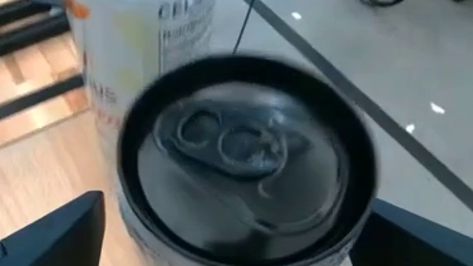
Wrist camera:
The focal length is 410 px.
Query: what is distance of the dark-topped can at (232, 202) to the camera
I need it in inches.
Result: ~3.3 inches.
